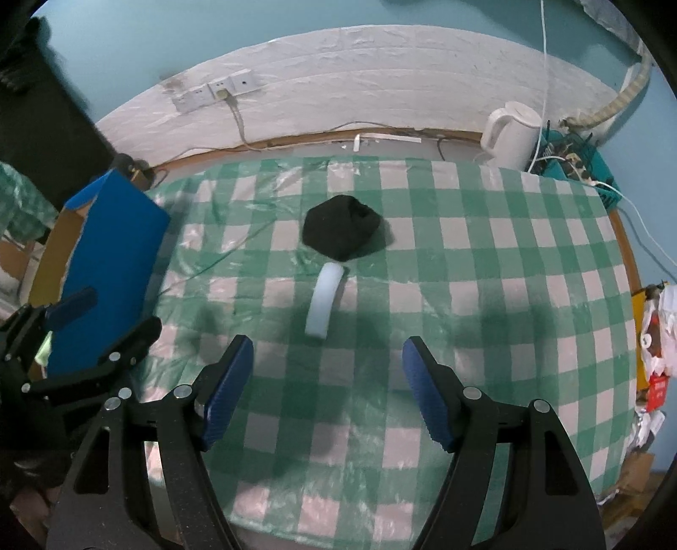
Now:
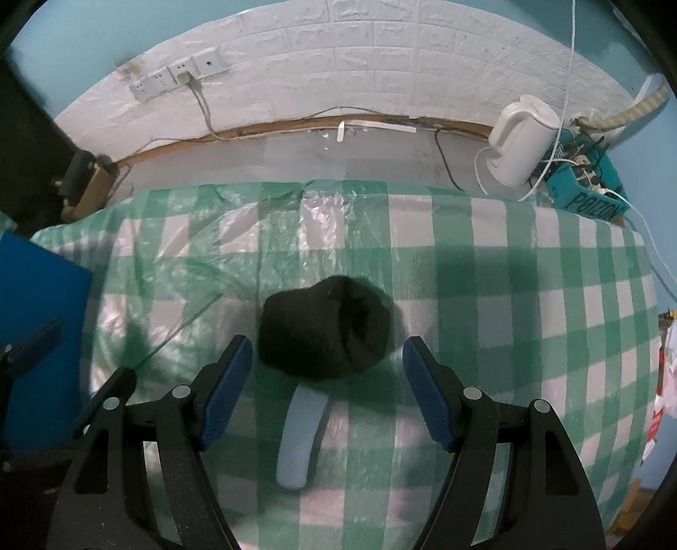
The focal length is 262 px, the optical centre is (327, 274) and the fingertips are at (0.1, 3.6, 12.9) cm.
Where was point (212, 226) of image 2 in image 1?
[271, 181]
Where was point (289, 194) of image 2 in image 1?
[321, 162]
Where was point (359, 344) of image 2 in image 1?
[361, 222]
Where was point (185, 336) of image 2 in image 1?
[249, 244]
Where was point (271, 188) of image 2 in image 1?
[310, 159]
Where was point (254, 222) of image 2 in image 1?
[299, 178]
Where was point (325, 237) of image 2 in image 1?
[343, 185]
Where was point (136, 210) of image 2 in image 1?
[212, 175]
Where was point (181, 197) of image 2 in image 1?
[248, 166]
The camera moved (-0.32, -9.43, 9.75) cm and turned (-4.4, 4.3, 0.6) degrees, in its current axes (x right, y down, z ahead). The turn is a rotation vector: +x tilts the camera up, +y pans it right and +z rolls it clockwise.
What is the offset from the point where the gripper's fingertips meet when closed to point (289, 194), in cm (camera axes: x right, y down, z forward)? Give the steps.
Same point in image 1: (321, 162)
Lens distortion: too large to triangulate
Estimated depth ≈ 17.1 cm
Right of the camera ≈ -2.6 cm
Down from the camera ≈ -5.4 cm
From the fingertips = (right, down, depth) - fingertips = (-2.6, -5.4, 17.1) - (0.1, 3.6, 12.9) = (-2.7, -9.0, 4.2) cm
Would the fingertips close on that exact spot? no
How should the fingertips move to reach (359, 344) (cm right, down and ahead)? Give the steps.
Same point in image 1: (361, 222)
Lens distortion: small
Corrected for the turn = (361, 222) rotated by (4.4, -4.3, -0.6) degrees = (341, 201)
Disparity in y = 201 - 344 = -143 px
Pixels from centre = 201 - 274 = -73 px
Depth = (focal length · move down - pixels from centre · move ahead) / disparity = (262 · (-9.43) - (-73) · 9.75) / (-143) = (-2470.66 - (-711.75)) / (-143) = -1758.91 / (-143) = 12.3 cm
Right of the camera = (x - centre x) · depth / focal length = (359 - 327) · 12.3 / 262 = 1.5 cm
Down from the camera = (y - centre y) · depth / focal length = (344 - 274) · 12.3 / 262 = 3.3 cm
From the fingertips = (right, down, depth) - fingertips = (1.5, 3.3, 12.3) - (0.1, 3.6, 12.9) = (1.4, -0.3, -0.6) cm
Would the fingertips close on that exact spot? yes
